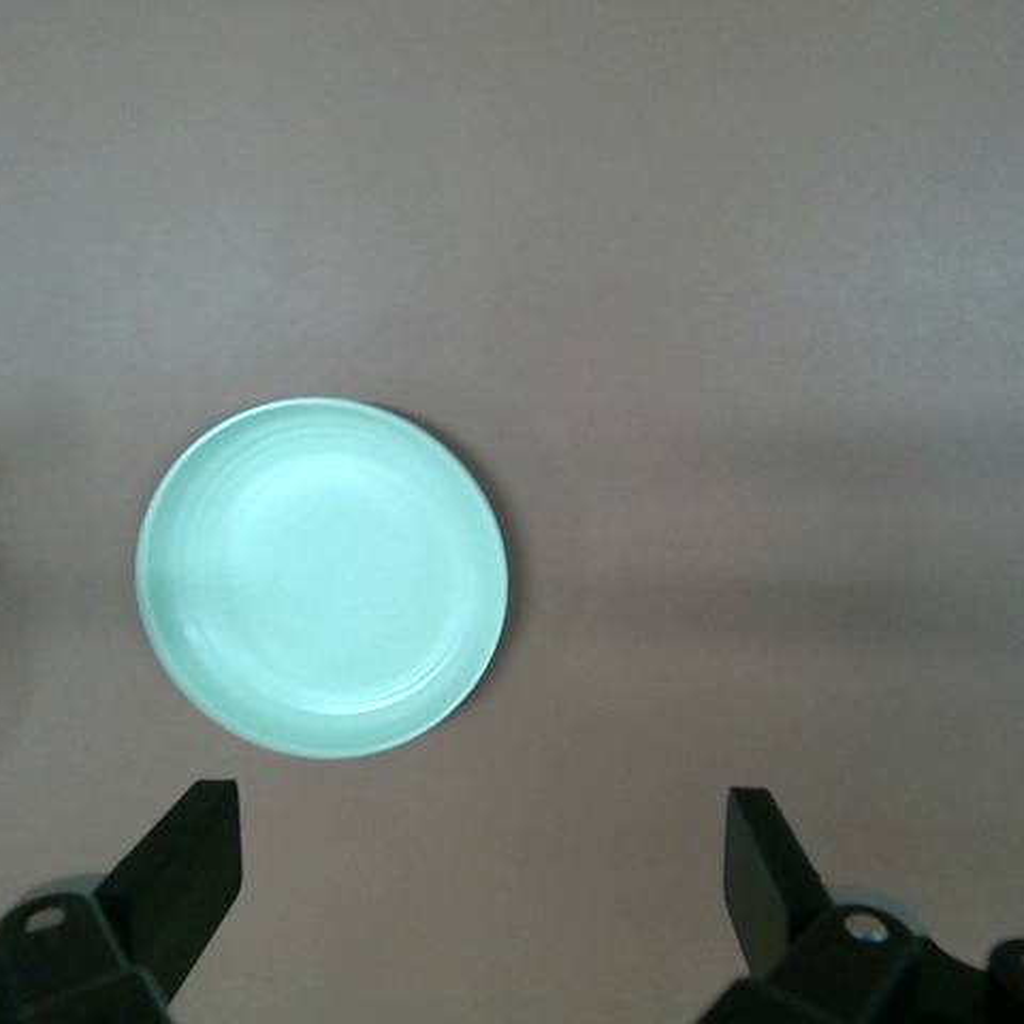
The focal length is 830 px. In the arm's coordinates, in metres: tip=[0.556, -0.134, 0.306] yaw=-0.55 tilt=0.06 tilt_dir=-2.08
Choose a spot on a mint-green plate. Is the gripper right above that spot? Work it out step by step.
Mint-green plate: at (323, 581)
Where the gripper would land: (516, 553)
Gap right in the picture ≈ -0.109 m
Gap up in the picture ≈ -0.014 m
Picture right, in the arm's axes = (cos(yaw), sin(yaw)) = (cos(-0.55), sin(-0.55)) = (0.853, -0.523)
Picture up, in the arm's axes = (-sin(yaw), cos(yaw)) = (0.523, 0.853)
Move = gap right · picture right + gap up · picture up = -0.109 · (0.853, -0.523) + (-0.014) · (0.523, 0.853) = (-0.100, 0.045) m
Target = tip + move = (0.556, -0.134) + (-0.100, 0.045) = (0.456, -0.089) m
Length of the move = √((-0.100)² + 0.045²) = 0.110 m
Lined up (within 0.02 m)? 0.110 ≥ 0.02, so no
